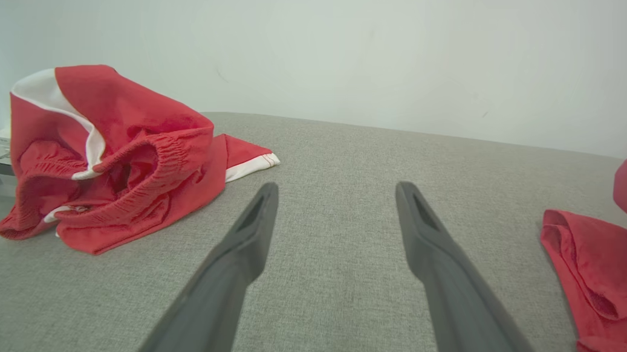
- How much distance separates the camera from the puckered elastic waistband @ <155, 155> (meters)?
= 0.225
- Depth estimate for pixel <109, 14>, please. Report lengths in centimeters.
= 61.0
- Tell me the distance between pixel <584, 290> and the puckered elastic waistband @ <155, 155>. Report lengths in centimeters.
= 33.9
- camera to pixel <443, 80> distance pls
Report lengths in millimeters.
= 568
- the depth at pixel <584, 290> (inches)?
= 7.7
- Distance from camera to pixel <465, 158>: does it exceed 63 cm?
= nope
